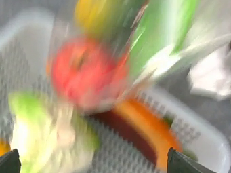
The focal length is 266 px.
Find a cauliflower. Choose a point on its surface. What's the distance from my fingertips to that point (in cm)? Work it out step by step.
Where the fingertips would meet: pixel (92, 159), depth ≈ 14.9 cm
Cauliflower: pixel (54, 139), depth ≈ 33.1 cm
Forward = object depth - fingertip depth = 33.1 - 14.9 = 18.2 cm
Right of the fingertips ≈ -5.1 cm
Down from the fingertips ≈ 0.0 cm
Straight-line distance = √(forward² + right² + down²) = √(18.2² + (-5.1)² + 0.0²) = 18.9 cm
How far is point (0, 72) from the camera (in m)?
0.363
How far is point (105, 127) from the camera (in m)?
0.431
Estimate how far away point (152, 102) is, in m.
0.367
